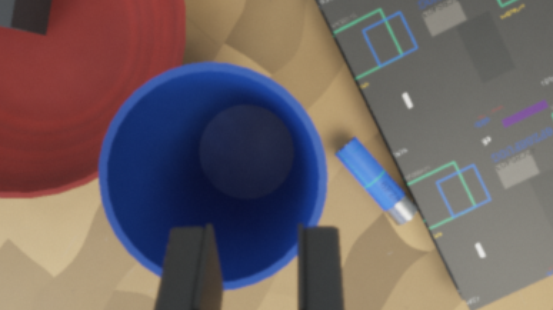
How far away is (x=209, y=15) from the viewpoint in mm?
288

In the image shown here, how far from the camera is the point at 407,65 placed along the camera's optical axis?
0.267 meters

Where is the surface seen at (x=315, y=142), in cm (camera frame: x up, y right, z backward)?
(0.4, 1.3, -18.7)

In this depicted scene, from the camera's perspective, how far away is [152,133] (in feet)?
0.731

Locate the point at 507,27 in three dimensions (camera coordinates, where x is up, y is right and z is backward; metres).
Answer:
(0.062, 0.113, -0.262)

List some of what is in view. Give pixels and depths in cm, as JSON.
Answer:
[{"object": "cup", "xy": [213, 169], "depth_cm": 29.2}, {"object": "book", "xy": [526, 62], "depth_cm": 26.3}, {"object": "battery", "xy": [376, 182], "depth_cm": 27.7}]

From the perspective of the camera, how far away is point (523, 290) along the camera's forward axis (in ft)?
0.956

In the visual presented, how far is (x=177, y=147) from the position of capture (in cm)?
25.9

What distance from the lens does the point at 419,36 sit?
265 mm

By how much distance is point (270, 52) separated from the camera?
0.288 m

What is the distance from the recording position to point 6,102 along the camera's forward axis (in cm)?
29.5
